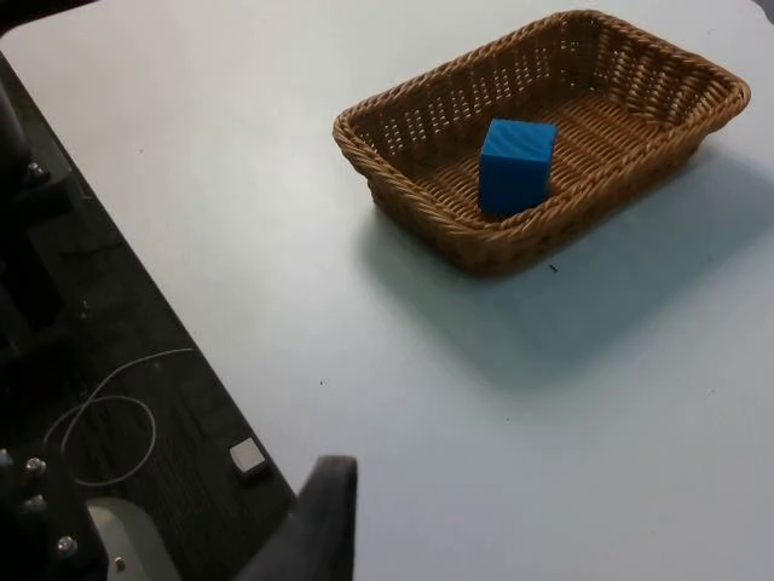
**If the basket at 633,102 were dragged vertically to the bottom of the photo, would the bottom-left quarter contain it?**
no

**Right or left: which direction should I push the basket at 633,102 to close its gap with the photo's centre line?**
left

